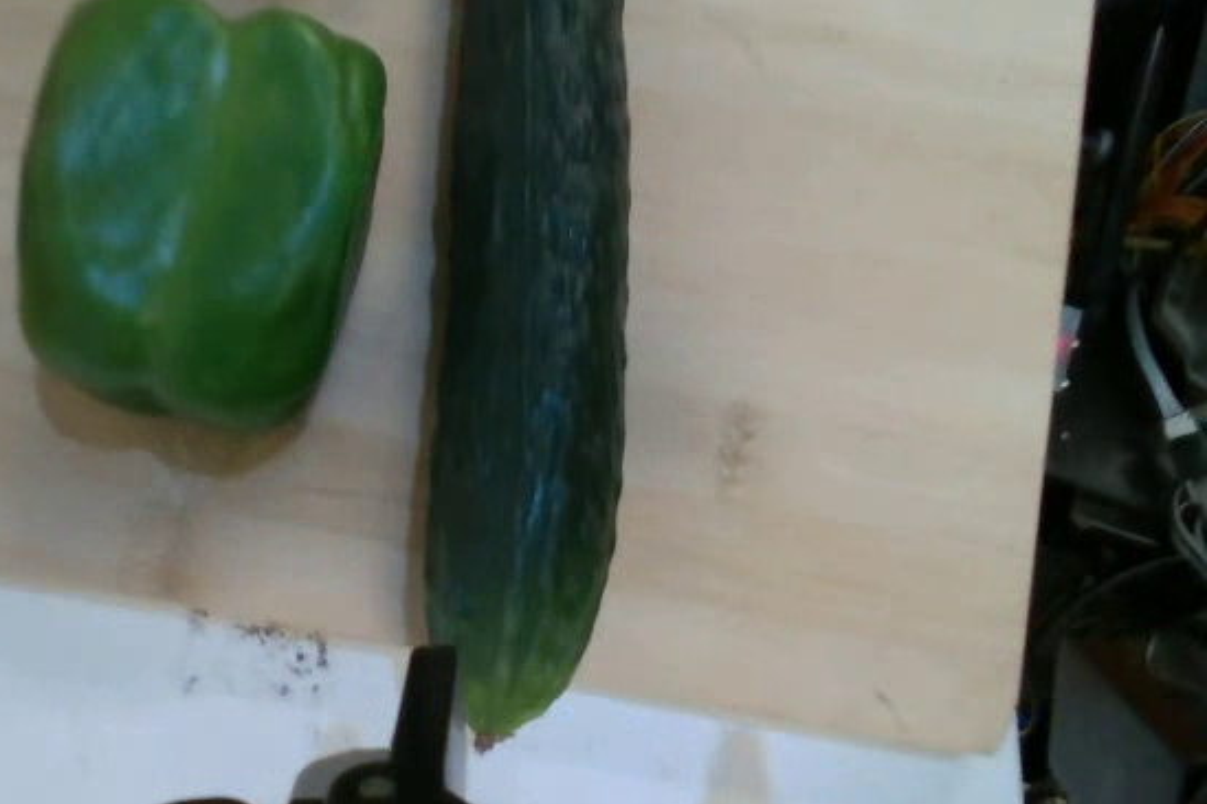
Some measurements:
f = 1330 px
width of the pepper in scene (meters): 0.063
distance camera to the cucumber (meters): 0.251
